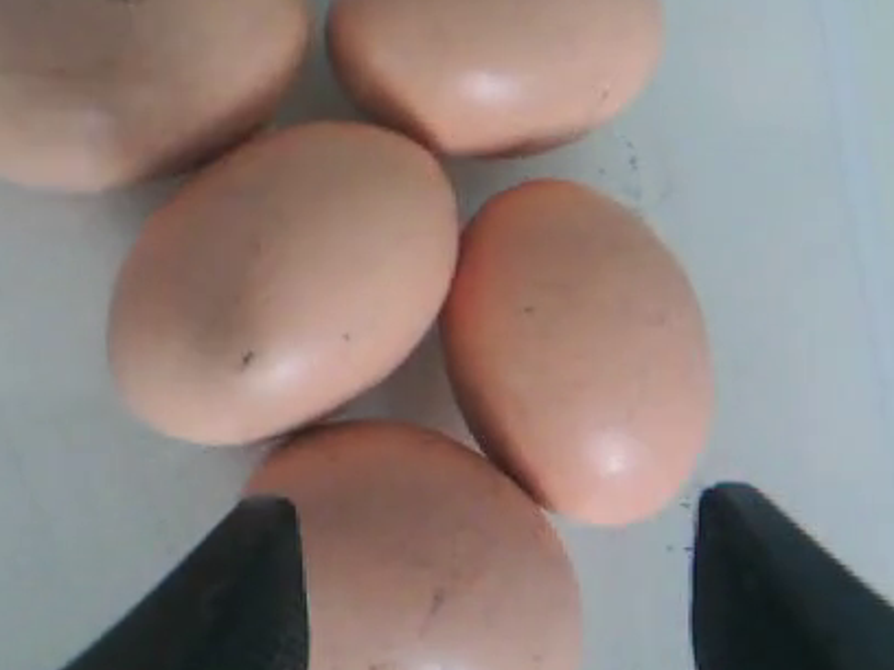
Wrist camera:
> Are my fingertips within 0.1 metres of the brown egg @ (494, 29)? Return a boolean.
True
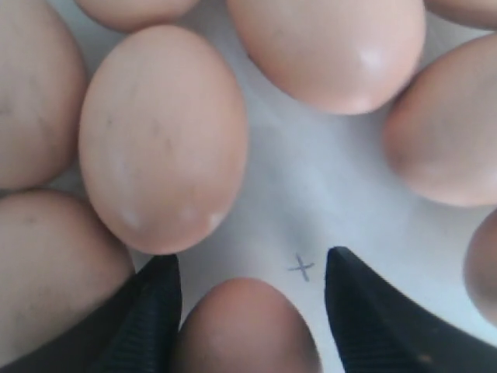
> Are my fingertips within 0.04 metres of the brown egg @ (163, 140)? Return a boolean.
False
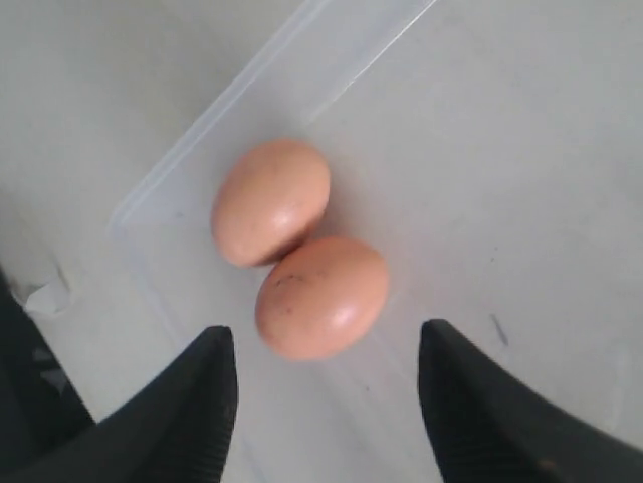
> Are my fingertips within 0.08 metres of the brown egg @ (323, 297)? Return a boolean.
True
